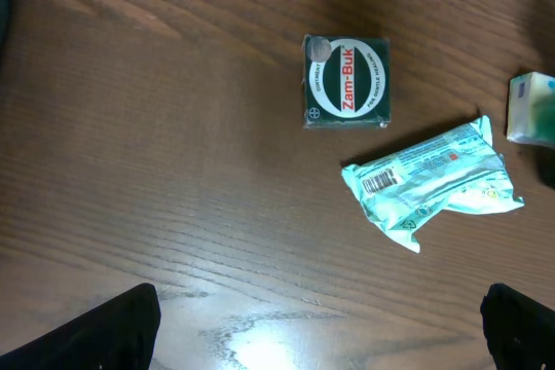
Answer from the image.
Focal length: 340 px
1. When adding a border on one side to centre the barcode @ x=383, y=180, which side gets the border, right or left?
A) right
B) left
A
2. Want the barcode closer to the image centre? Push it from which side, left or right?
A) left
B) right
B
